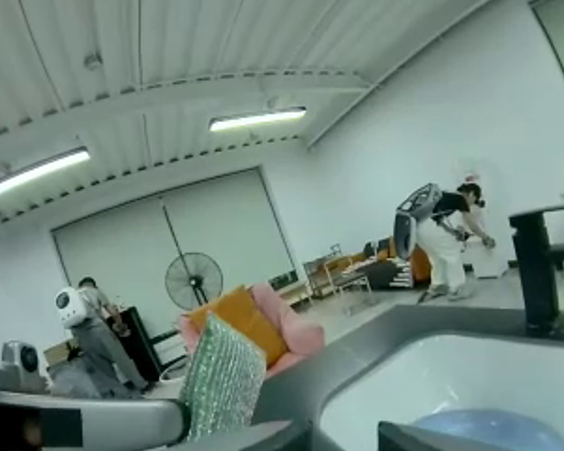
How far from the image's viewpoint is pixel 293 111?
337.5 centimetres

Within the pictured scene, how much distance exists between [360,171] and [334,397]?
413.7 centimetres

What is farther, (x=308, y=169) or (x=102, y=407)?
(x=308, y=169)

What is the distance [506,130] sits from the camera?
224.3 cm

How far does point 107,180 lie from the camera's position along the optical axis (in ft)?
13.021

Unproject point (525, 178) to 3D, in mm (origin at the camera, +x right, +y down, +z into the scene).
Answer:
(2287, -574, 2150)

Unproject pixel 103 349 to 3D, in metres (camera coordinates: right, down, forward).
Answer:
(-1.792, 1.108, 2.455)

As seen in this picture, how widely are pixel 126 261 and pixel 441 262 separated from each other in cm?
399.8

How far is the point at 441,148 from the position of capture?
295.5 cm

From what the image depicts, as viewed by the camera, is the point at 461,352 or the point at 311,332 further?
the point at 311,332

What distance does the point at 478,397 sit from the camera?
0.335m

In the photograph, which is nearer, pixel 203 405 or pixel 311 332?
pixel 203 405

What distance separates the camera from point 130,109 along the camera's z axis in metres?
2.530

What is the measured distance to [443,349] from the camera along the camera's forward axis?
0.419m

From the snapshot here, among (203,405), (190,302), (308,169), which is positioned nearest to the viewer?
(203,405)

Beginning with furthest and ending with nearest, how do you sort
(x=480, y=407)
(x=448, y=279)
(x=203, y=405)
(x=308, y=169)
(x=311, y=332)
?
(x=308, y=169) → (x=448, y=279) → (x=311, y=332) → (x=480, y=407) → (x=203, y=405)

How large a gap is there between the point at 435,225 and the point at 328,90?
2.093 meters

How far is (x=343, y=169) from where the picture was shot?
177.46 inches

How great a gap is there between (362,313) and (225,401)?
117.48 inches

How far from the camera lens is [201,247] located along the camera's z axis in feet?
14.290

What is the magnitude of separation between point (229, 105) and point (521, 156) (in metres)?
3.165

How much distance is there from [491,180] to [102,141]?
4.188 meters

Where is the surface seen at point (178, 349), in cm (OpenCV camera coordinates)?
(-142.0, 157.1, 349.6)
